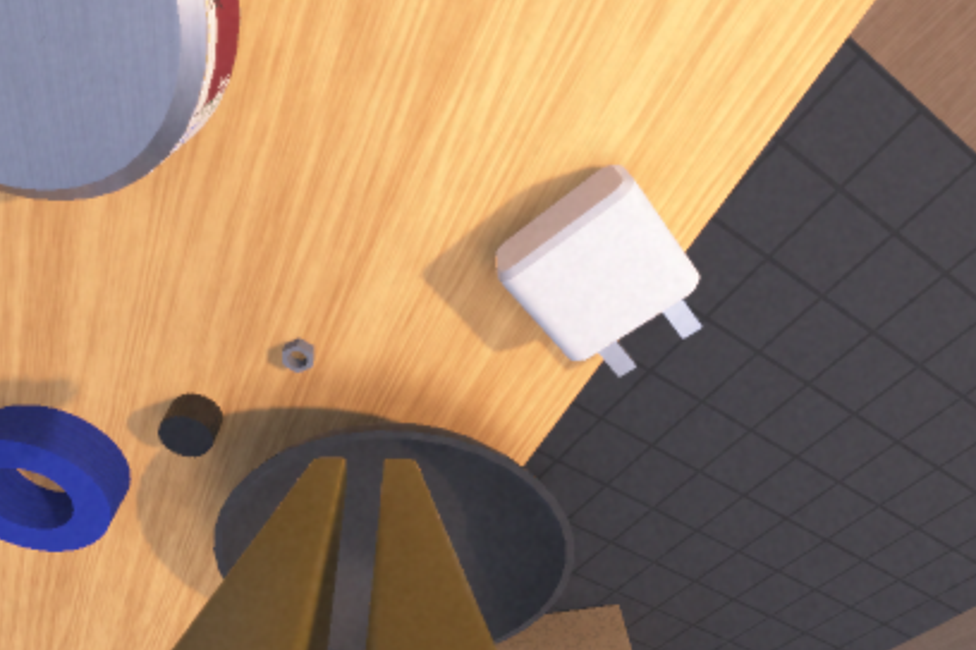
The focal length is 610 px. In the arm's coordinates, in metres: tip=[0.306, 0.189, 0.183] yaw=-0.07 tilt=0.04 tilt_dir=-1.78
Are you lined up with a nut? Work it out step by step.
Nut: at (297, 362)
Where the gripper would land: (387, 273)
Gap right in the image ≈ -0.031 m
Gap up in the image ≈ -0.032 m
Image right, in the arm's axes = (cos(yaw), sin(yaw)) = (cos(-0.07), sin(-0.07)) = (0.998, -0.070)
Image up, in the arm's axes = (-sin(yaw), cos(yaw)) = (0.070, 0.998)
Move = gap right · image right + gap up · image up = -0.031 · (0.998, -0.070) + (-0.032) · (0.070, 0.998) = (-0.033, -0.030) m
Goal = tip + move = (0.306, 0.189) + (-0.033, -0.030) = (0.273, 0.159) m
Length of the move = √((-0.033)² + (-0.030)²) = 0.045 m
Lined up (within 0.02 m)? 0.045 ≥ 0.02, so no
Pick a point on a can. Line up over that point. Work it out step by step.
Can: at (27, 34)
Where the gripper would land: (387, 273)
Gap right in the image ≈ -0.068 m
Gap up in the image ≈ 0.068 m
Image right, in the arm's axes = (cos(yaw), sin(yaw)) = (cos(-0.07), sin(-0.07)) = (0.998, -0.070)
Image up, in the arm's axes = (-sin(yaw), cos(yaw)) = (0.070, 0.998)
Move = gap right · image right + gap up · image up = -0.068 · (0.998, -0.070) + 0.068 · (0.070, 0.998) = (-0.063, 0.073) m
Goal = tip + move = (0.306, 0.189) + (-0.063, 0.073) = (0.243, 0.262) m
Length of the move = √((-0.063)² + 0.073²) = 0.096 m
Lined up already (within 0.02 m)? 0.096 ≥ 0.02, so no
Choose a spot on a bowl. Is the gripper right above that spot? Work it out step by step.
Bowl: at (470, 500)
Where the gripper would land: (387, 273)
Gap right in the image ≈ 0.030 m
Gap up in the image ≈ -0.096 m
Image right, in the arm's axes = (cos(yaw), sin(yaw)) = (cos(-0.07), sin(-0.07)) = (0.998, -0.070)
Image up, in the arm's axes = (-sin(yaw), cos(yaw)) = (0.070, 0.998)
Move = gap right · image right + gap up · image up = 0.030 · (0.998, -0.070) + (-0.096) · (0.070, 0.998) = (0.023, -0.098) m
Goal = tip + move = (0.306, 0.189) + (0.023, -0.098) = (0.329, 0.091) m
Length of the move = √(0.023² + (-0.098)²) = 0.101 m
Lined up (within 0.02 m)? 0.101 ≥ 0.02, so no
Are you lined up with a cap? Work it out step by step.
Cap: at (190, 426)
Where the gripper would land: (387, 273)
Gap right in the image ≈ -0.069 m
Gap up in the image ≈ -0.052 m
Image right, in the arm's axes = (cos(yaw), sin(yaw)) = (cos(-0.07), sin(-0.07)) = (0.998, -0.070)
Image up, in the arm's axes = (-sin(yaw), cos(yaw)) = (0.070, 0.998)
Move = gap right · image right + gap up · image up = -0.069 · (0.998, -0.070) + (-0.052) · (0.070, 0.998) = (-0.073, -0.047) m
Goal = tip + move = (0.306, 0.189) + (-0.073, -0.047) = (0.233, 0.142) m
Length of the move = √((-0.073)² + (-0.047)²) = 0.087 m
Lined up (within 0.02 m)? 0.087 ≥ 0.02, so no
